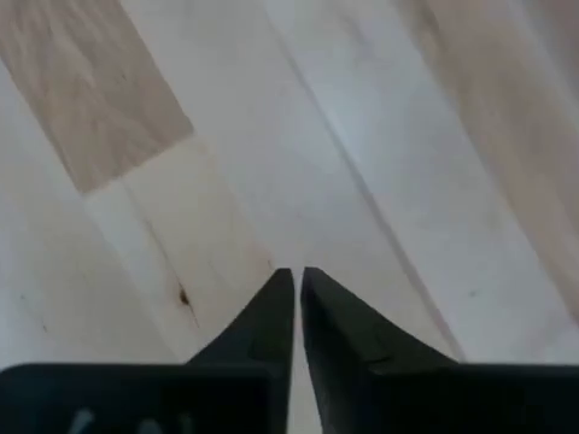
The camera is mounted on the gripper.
depth of the spot at (292,311)
Answer: It's about 7.9 centimeters away.
The spot at (525,75) or the spot at (255,336), which one's closer?
Answer: The spot at (255,336) is closest.
Is the spot at (562,203) less than 8.6 centimeters away from where the picture was taken? Write 1 for yes and 0 for no.
Answer: 0
Give the depth of the spot at (348,54) relative to the camera.
Answer: About 14.7 centimeters from the camera.
Report the depth value at the spot at (495,33).
Answer: It's roughly 15.6 centimeters from the lens.
How far from the camera would you say the spot at (339,157) is?
Answer: Looks like 14.6 centimeters.
How distant is the spot at (495,33) from the spot at (348,54)?
Answer: About 5.9 centimeters, straight-line.
